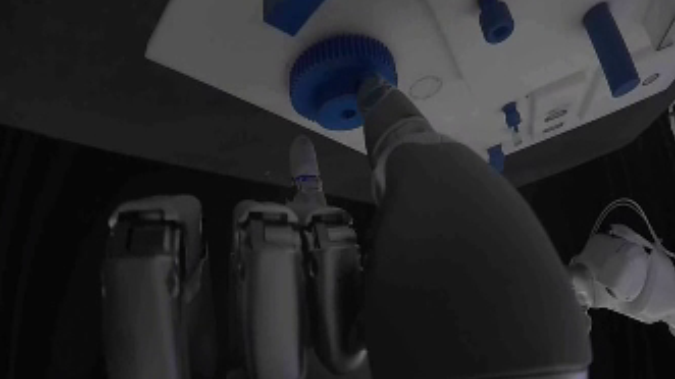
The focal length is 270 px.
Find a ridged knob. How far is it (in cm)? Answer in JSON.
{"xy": [343, 74], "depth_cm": 13.1}
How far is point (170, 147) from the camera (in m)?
0.188
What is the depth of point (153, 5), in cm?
8.9
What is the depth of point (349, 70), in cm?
12.9
